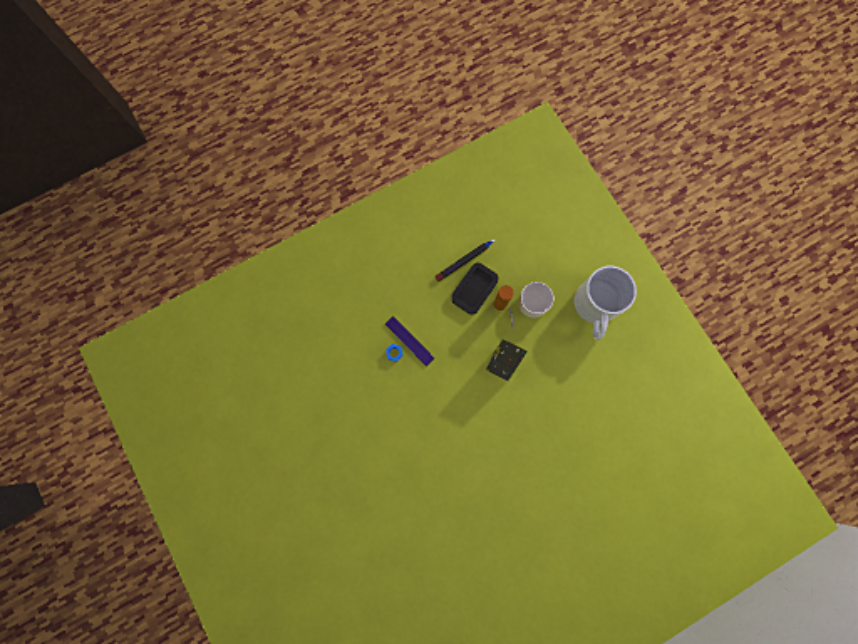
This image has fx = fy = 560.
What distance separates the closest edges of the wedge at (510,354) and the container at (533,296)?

7.2 centimeters

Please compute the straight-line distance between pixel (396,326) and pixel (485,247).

20.5 centimeters

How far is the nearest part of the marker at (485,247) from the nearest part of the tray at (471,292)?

1.0 centimeters

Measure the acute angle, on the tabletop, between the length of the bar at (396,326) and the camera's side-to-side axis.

46 deg

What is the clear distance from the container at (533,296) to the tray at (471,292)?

4.4 centimeters

